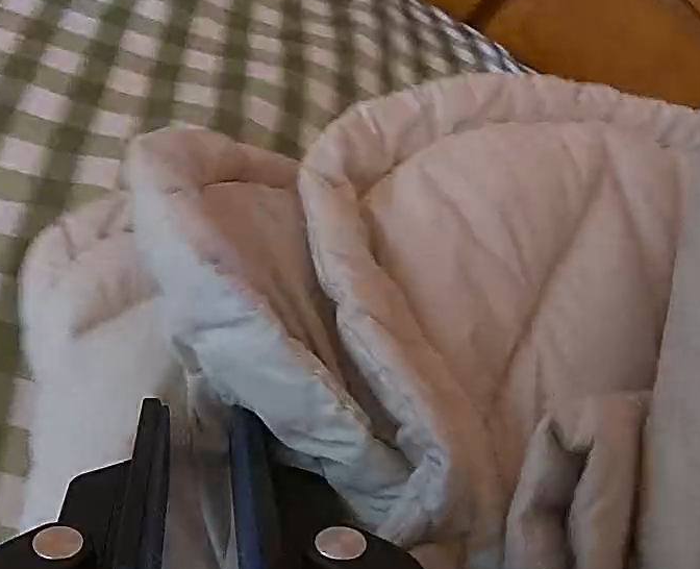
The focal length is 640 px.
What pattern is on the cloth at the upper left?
Green and white checks
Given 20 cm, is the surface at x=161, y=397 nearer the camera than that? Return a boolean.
true
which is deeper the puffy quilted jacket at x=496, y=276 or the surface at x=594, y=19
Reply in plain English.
The more distant is the surface at x=594, y=19.
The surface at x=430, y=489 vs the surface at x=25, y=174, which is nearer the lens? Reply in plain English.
The surface at x=430, y=489 is nearer.
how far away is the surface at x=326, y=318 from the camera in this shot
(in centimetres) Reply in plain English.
It's 11.9 cm away.
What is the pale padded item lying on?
It is lying on a checked cloth, which looks like bedding.
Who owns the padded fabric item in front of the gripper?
The photo doesn't show who owns it, so I can't tell.
